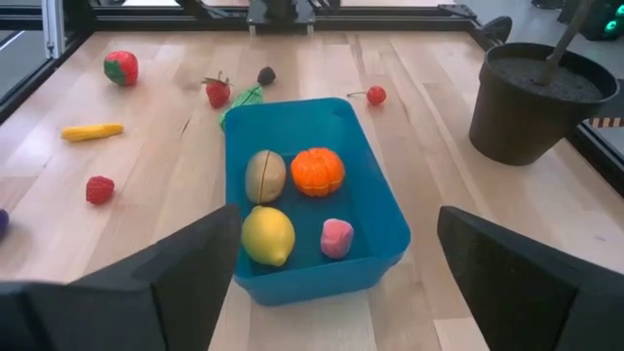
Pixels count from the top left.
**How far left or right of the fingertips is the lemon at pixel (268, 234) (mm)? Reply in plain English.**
Lining my fingers up with the lemon at pixel (268, 234) takes a sideways move of 43 mm to the left.

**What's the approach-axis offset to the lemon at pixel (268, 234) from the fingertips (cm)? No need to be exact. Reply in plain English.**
The approach depth from the fingertips to the lemon at pixel (268, 234) is about 12 cm.

